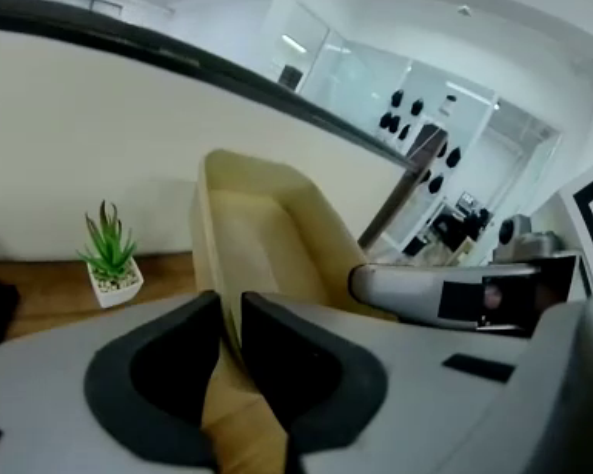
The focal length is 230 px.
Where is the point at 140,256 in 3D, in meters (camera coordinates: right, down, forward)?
(-0.216, 0.038, 0.287)

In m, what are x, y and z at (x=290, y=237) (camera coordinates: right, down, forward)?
(-0.005, 0.001, 0.203)

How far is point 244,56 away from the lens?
94.44 inches

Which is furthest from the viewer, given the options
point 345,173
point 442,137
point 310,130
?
point 442,137

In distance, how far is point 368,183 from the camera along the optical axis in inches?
26.68

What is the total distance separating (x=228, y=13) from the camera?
2.386 meters

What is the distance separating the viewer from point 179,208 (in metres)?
0.281

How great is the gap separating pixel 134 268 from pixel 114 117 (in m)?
0.168

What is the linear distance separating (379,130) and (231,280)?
364.0cm

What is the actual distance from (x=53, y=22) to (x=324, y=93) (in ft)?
13.845

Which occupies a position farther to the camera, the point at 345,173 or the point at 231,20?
the point at 231,20

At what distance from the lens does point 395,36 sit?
8.673 ft

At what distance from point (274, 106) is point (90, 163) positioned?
0.236 m

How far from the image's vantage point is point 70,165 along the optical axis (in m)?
0.147

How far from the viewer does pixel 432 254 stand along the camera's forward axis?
4104mm

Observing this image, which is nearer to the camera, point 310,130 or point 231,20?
point 310,130

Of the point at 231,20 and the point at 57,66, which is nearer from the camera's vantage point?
the point at 57,66

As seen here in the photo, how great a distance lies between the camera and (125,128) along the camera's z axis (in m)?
0.164

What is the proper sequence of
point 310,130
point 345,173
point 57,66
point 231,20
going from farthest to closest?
1. point 231,20
2. point 345,173
3. point 310,130
4. point 57,66

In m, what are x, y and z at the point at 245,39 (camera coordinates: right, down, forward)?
(-0.525, -2.588, 2.319)

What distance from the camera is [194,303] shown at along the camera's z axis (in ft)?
0.326

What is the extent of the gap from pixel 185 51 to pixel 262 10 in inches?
128.17

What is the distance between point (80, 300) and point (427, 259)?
4.276 metres
